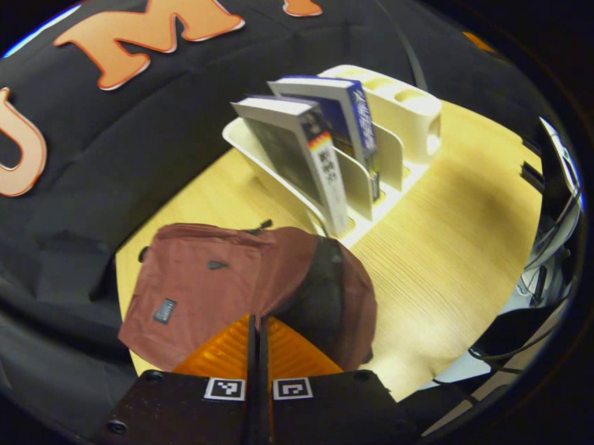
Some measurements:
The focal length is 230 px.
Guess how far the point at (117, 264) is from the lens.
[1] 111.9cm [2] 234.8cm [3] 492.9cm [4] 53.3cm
[4]
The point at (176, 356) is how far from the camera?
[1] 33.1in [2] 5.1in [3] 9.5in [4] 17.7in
[3]
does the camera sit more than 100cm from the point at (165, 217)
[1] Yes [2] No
[2]
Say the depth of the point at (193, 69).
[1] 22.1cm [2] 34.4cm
[2]
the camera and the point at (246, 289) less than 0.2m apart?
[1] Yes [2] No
[2]
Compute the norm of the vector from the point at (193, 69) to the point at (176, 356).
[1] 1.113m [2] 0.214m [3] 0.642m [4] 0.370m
[3]
